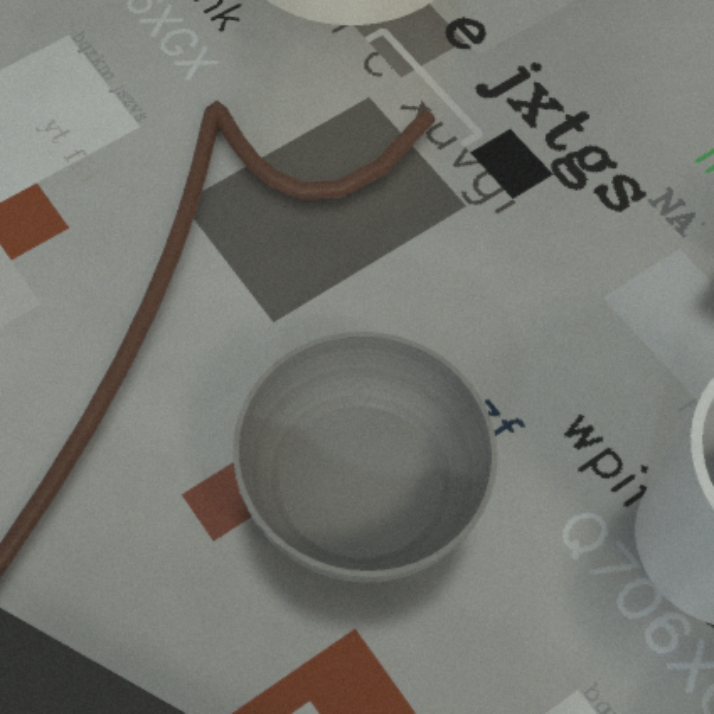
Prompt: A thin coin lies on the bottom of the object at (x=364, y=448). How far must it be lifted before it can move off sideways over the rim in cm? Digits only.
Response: 3

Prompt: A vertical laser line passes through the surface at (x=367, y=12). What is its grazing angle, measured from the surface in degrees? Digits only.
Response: 1

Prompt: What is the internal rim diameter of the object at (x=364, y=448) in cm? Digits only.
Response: 8

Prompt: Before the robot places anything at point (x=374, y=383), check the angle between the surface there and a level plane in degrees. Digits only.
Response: 56

